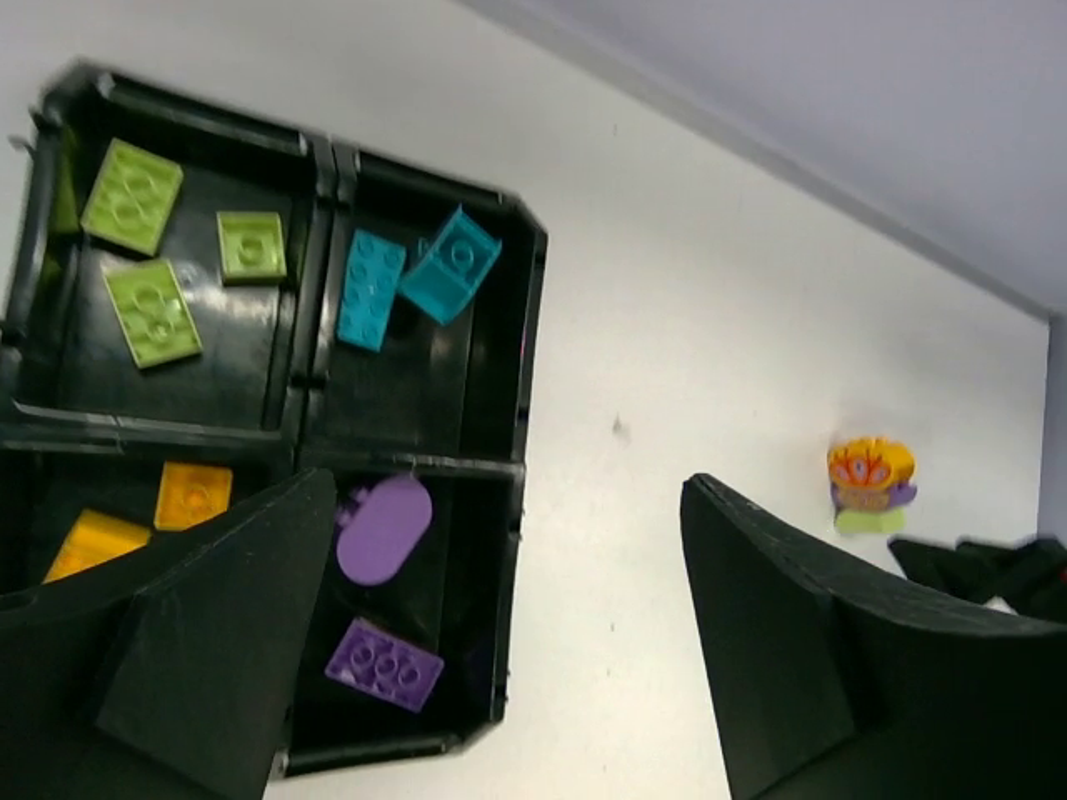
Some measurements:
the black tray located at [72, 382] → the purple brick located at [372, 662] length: 215 millimetres
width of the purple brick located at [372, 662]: 32 millimetres
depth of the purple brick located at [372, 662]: 366 millimetres
